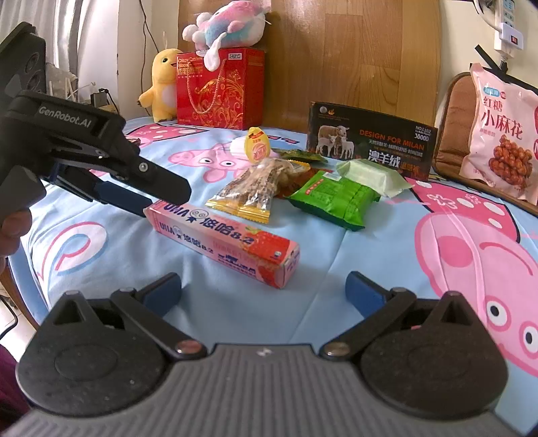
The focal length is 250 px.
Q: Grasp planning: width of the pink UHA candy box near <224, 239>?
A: approximately 3.0 cm
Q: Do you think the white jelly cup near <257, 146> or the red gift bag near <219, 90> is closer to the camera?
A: the white jelly cup
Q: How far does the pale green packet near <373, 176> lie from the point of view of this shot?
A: approximately 26.3 cm
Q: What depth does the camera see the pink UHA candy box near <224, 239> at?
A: approximately 15.0 cm
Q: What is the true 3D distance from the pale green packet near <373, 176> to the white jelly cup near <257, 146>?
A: approximately 14.8 cm
